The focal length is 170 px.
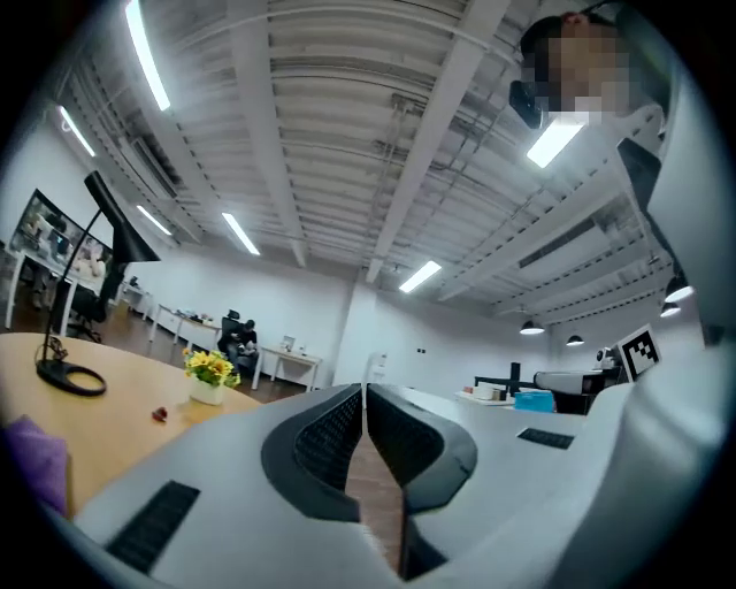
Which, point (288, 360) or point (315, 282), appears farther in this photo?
point (315, 282)

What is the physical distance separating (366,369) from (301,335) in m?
1.516

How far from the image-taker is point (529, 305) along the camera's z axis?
9.975ft

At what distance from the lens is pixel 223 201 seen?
8.054 ft

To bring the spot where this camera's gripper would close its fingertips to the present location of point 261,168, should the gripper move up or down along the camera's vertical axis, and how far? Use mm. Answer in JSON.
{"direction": "up", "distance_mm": 1454}

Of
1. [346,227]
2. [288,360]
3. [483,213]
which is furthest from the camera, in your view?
[288,360]

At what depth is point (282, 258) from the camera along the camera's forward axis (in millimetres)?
3863

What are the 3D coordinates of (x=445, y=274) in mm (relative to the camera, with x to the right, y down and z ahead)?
(1634, -428, 3433)

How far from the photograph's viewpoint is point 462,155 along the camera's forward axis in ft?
4.255

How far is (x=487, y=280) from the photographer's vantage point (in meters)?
3.195

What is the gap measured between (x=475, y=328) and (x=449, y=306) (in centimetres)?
94.8

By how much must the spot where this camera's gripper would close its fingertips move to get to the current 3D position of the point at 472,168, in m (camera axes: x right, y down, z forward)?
(1.058, -1.338, 1.276)

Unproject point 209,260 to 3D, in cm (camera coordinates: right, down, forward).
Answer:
(-400.8, -88.1, 354.0)

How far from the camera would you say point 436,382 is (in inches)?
140.84

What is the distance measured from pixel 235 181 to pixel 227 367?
9.597 ft

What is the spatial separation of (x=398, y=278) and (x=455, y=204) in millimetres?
2405

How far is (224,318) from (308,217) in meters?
2.530

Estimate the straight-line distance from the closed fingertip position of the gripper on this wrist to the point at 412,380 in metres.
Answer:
3.988

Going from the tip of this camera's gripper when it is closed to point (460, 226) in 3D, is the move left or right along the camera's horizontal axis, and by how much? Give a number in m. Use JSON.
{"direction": "right", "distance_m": 1.290}

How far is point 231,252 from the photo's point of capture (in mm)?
3691

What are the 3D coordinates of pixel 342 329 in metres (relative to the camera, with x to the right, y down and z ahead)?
(-0.530, 0.744, 3.682)

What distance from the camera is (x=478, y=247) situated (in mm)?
2443

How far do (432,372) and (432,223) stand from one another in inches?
123.29

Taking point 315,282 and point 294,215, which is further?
point 315,282

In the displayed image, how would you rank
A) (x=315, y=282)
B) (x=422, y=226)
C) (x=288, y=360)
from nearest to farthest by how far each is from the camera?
(x=422, y=226) → (x=288, y=360) → (x=315, y=282)

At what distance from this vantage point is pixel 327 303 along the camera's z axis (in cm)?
377.5

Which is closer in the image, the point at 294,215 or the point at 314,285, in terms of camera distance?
the point at 294,215
